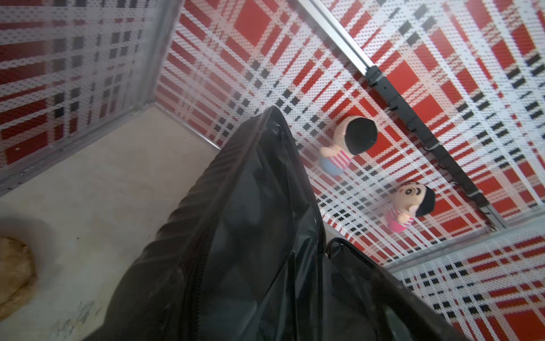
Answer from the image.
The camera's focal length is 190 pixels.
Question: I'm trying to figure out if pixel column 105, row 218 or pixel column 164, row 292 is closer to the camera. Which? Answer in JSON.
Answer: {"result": "pixel column 164, row 292"}

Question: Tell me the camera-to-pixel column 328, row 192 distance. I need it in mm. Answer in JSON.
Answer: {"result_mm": 757}

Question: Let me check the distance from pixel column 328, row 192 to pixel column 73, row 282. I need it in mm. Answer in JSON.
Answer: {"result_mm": 702}

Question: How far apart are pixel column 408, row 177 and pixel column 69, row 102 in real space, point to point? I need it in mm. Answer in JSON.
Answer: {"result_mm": 907}

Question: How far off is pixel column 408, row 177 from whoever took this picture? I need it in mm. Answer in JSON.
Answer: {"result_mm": 648}

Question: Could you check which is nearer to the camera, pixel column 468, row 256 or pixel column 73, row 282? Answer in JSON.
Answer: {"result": "pixel column 73, row 282"}

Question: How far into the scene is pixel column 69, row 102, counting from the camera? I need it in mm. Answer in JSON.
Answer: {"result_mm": 369}

